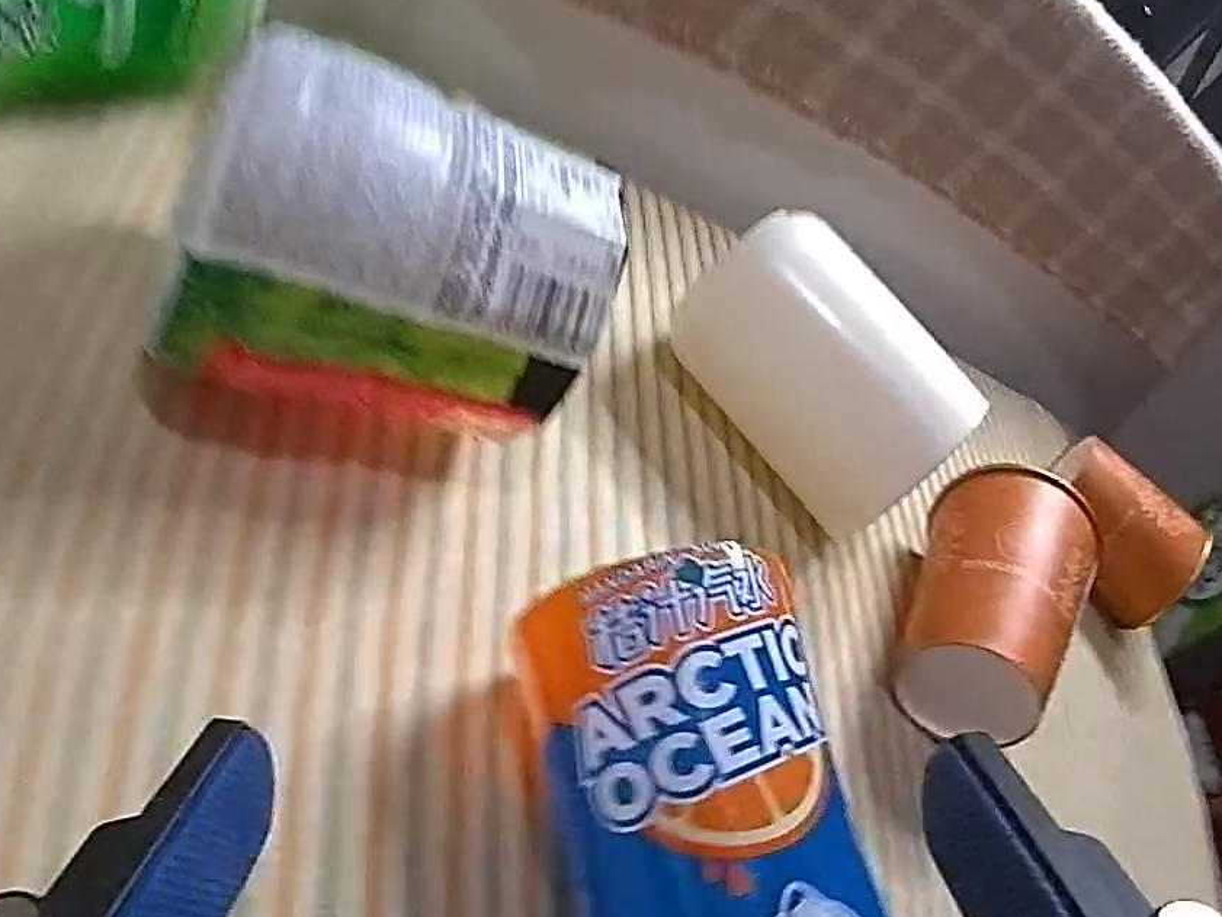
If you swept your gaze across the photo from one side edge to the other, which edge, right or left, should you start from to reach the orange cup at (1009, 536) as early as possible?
Right.
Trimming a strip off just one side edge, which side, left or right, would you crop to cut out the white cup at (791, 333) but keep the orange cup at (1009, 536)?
Left.
